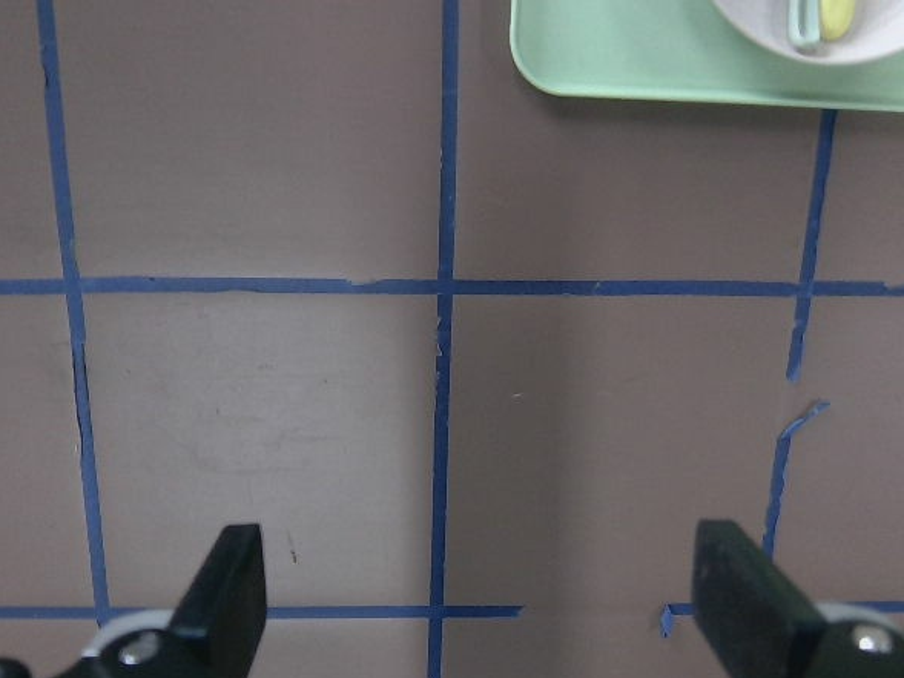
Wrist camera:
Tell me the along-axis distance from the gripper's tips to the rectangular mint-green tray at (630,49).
The approach depth from the fingertips to the rectangular mint-green tray is about 0.32 metres.

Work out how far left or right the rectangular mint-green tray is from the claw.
For the fingers to line up with the rectangular mint-green tray, the hand should shift 0.11 metres right.

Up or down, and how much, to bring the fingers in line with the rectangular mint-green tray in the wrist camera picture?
Viewed through the wrist-mounted camera, the rectangular mint-green tray is displaced vertically from the gripper's boresight by 0.17 metres up.

